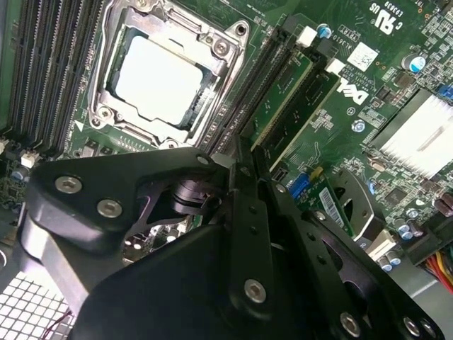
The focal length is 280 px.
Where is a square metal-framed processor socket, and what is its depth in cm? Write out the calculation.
Pixel: (167, 67)
Edges: (97, 57), (228, 91)
Size in pixels = sqrt((228 - 97)**2 + (91 - 57)**2) = 135 px
Real size ~ 7.8 cm
Distance = focal length * real size / size in pixels = 280 * 7.8 / 135 = 16.2 cm
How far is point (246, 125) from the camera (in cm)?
17.8
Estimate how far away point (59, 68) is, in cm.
16.4
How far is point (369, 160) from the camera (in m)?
0.189
